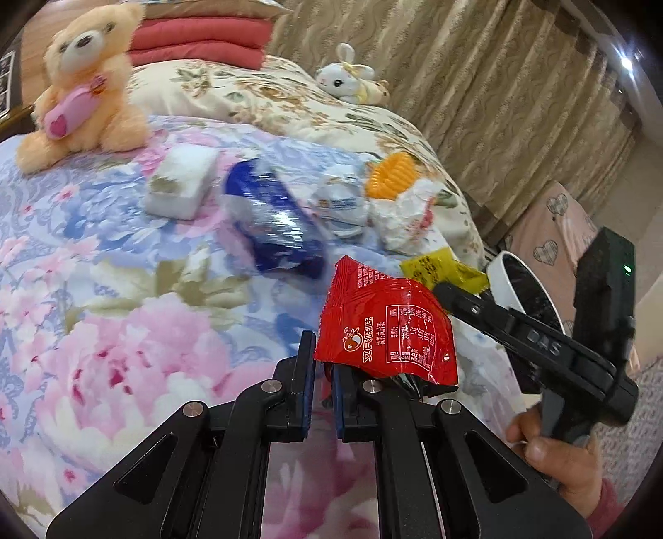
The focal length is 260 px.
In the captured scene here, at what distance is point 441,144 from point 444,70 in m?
0.504

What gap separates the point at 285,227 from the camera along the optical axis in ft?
0.539

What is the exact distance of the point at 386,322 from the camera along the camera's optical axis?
0.091 m

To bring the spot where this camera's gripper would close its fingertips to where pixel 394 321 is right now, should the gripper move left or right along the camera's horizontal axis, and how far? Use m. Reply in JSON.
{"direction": "right", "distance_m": 0.028}

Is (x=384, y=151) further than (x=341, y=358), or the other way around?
(x=384, y=151)

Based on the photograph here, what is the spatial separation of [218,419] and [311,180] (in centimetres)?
27.6

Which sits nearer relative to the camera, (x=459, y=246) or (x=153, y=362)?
(x=153, y=362)

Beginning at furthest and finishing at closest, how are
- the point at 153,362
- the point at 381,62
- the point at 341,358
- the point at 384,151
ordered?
the point at 381,62 → the point at 384,151 → the point at 153,362 → the point at 341,358

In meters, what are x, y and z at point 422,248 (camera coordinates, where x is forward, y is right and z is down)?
(0.284, 0.122, -0.028)

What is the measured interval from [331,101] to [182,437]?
72.5 centimetres

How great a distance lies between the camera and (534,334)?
0.281ft

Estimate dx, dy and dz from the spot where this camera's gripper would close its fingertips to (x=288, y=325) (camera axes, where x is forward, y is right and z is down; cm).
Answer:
(3.0, -1.9, -0.1)

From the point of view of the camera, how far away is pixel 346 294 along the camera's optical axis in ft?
0.357

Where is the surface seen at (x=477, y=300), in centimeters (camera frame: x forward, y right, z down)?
(14.0, 10.1, 1.8)

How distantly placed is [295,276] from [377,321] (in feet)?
0.343

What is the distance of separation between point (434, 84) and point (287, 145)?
140.0 cm

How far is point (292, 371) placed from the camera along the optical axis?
3.37 inches

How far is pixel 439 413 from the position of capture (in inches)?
2.45

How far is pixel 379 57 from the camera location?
40.86 inches

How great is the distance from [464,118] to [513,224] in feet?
3.080

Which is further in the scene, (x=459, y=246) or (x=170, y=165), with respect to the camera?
(x=459, y=246)

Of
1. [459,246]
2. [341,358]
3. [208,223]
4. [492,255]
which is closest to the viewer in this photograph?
[341,358]

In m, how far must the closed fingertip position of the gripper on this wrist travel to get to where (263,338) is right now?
0.038

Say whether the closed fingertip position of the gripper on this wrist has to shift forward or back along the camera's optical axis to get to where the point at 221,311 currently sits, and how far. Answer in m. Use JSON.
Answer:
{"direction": "forward", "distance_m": 0.019}

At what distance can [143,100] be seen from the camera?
1.249 ft

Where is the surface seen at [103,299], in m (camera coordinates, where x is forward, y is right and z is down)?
(0.117, -0.135, 0.017)

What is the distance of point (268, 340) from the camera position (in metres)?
0.148
